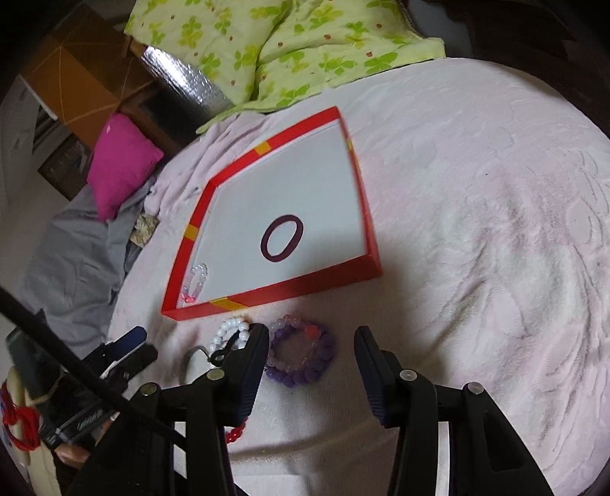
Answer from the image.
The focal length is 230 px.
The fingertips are 3.6 centimetres off the bed.
